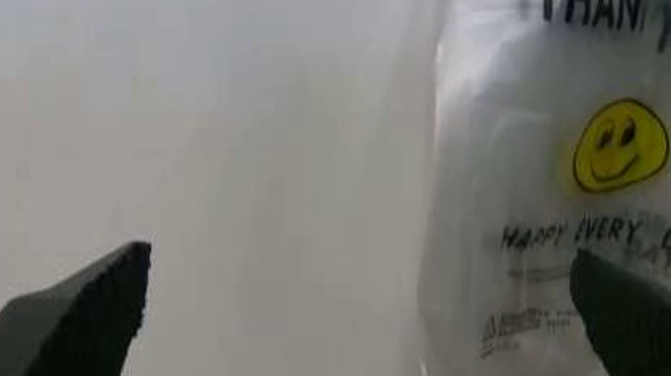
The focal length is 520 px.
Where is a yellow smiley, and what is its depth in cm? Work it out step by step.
Location: (625, 143)
Opposite edges: (605, 107), (630, 183)
Span in pixels = √((630 - 605)² + (183 - 107)²) = 80 px
Real span ≈ 6.2 cm
Distance = focal length × real span / span in pixels = 520 × 6.2 / 80 = 40.3 cm
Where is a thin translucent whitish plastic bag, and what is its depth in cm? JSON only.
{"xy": [631, 47], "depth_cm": 40.3}
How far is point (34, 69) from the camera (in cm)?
43.8
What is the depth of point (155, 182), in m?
0.466
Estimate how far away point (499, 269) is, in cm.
41.3
